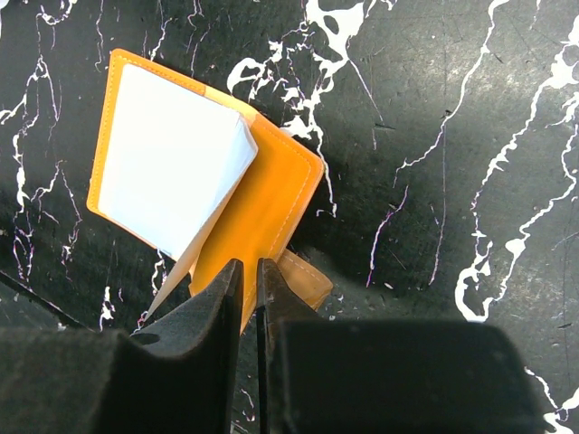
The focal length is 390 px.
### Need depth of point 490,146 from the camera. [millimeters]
167 mm.

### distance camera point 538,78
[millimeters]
156 mm.

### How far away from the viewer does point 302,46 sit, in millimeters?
185 mm.

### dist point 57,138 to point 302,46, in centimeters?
17.8 cm.

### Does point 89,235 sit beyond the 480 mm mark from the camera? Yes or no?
No.

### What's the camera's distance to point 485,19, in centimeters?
15.8 cm.

